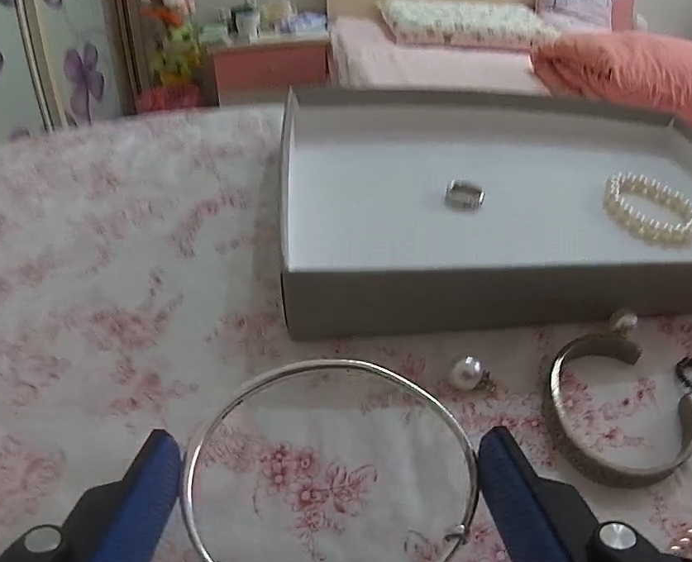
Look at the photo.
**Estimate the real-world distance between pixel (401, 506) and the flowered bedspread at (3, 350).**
7.4 inches

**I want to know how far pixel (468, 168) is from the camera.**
12.5 inches

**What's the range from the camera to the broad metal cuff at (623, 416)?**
6.8 inches

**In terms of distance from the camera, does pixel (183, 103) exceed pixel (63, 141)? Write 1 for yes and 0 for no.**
1

